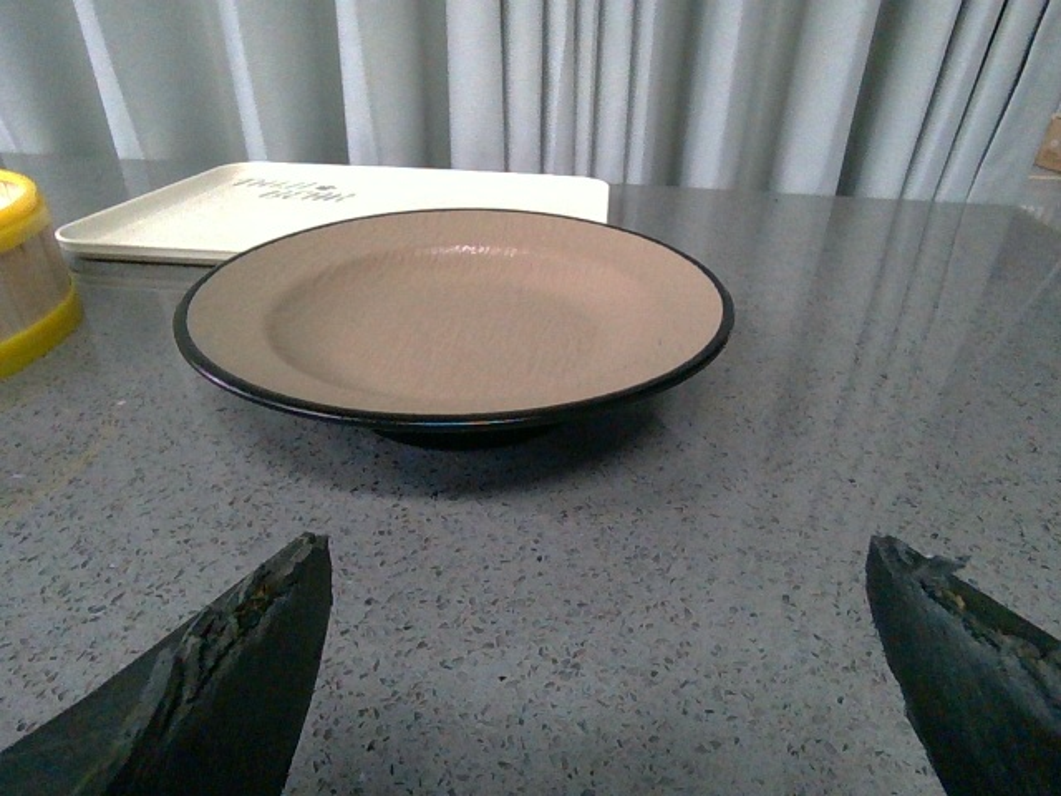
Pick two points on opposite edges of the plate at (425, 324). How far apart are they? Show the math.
Physical size ≈ 20.1 cm
Edge pixels: (174, 326), (731, 326)
Size in the image = 731 - 174 = 557 px
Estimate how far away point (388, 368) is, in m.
0.280
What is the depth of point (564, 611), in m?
0.188
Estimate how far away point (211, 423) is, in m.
0.272
